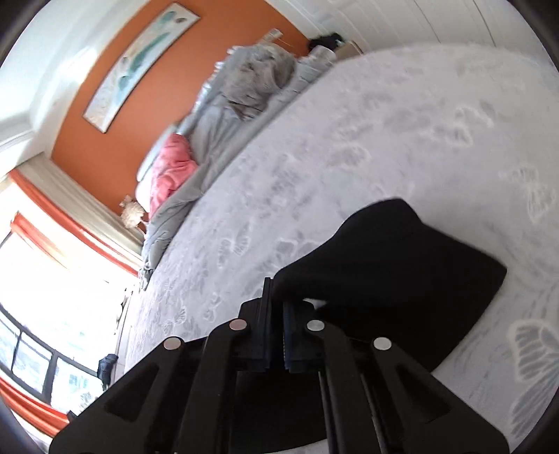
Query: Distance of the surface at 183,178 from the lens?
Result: 111.0 centimetres.
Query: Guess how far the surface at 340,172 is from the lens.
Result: 34.9 centimetres.
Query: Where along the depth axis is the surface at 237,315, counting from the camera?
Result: 32.9 centimetres.
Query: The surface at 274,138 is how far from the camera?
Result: 74.3 centimetres.
